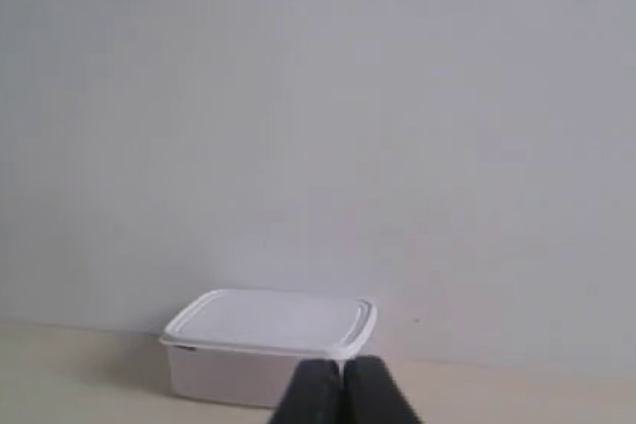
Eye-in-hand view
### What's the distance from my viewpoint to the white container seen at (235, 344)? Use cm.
~65.9 centimetres

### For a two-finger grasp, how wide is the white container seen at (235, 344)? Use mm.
~177 millimetres

